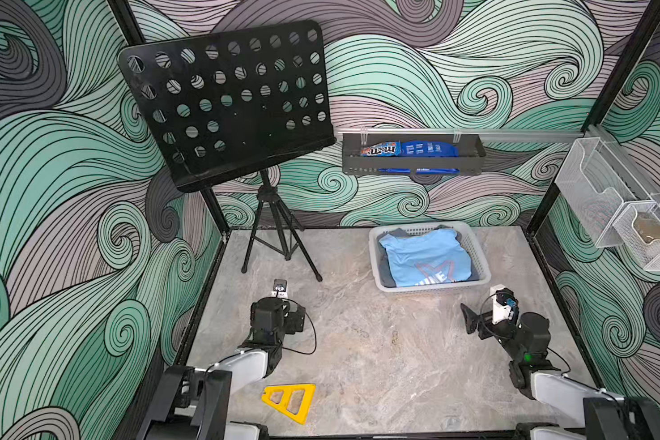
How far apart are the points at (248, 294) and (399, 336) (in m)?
0.499
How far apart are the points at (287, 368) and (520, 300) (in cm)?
74.9
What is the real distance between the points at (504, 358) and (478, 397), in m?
0.144
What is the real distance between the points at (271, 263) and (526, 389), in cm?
83.6
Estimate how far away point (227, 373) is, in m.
0.499
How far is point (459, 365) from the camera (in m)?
0.900
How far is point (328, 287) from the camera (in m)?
1.073
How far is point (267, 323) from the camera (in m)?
0.703
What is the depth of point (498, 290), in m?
0.754
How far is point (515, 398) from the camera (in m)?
0.843
